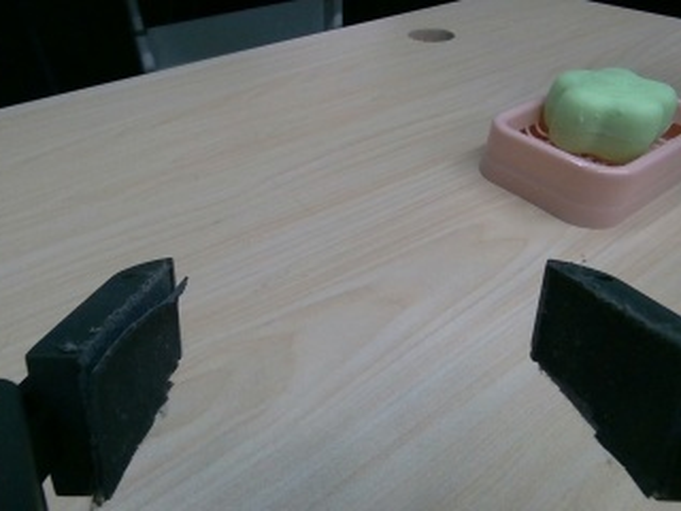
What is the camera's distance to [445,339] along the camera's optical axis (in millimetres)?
200

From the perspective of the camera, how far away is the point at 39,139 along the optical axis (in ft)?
1.073

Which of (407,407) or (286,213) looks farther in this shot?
(286,213)

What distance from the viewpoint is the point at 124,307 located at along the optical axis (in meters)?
0.073

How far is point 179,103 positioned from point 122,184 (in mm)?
116

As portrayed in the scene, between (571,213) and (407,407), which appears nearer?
(407,407)

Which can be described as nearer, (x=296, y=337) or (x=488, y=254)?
(x=296, y=337)

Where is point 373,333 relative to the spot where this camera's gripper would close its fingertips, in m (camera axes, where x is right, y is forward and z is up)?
(0.010, 0.088, -0.026)

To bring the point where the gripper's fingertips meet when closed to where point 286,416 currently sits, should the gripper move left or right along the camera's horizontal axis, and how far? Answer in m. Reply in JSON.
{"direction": "left", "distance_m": 0.024}

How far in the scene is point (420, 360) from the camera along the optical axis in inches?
7.55

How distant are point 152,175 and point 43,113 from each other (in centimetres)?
14.9

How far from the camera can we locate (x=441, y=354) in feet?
0.638

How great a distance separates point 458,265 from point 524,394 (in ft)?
0.240

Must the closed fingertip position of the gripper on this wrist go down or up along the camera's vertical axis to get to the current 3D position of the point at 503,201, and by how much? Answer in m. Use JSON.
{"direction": "up", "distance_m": 0.039}

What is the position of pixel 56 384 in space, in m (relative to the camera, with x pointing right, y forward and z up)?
(-0.039, 0.061, -0.018)

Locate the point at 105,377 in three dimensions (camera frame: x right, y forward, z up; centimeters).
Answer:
(-3.4, 6.5, -1.8)

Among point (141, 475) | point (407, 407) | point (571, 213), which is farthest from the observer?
point (571, 213)

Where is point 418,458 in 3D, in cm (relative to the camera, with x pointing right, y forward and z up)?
(2.7, 16.2, -7.1)

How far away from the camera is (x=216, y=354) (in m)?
0.193

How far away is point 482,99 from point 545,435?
0.283m

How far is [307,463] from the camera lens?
6.29 inches

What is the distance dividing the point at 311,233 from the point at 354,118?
0.452 feet

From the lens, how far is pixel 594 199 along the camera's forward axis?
24.4cm

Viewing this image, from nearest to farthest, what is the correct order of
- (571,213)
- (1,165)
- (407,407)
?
(407,407), (571,213), (1,165)

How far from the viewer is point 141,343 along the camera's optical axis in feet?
0.249

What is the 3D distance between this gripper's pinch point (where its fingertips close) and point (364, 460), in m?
0.080

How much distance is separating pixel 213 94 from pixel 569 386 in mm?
365
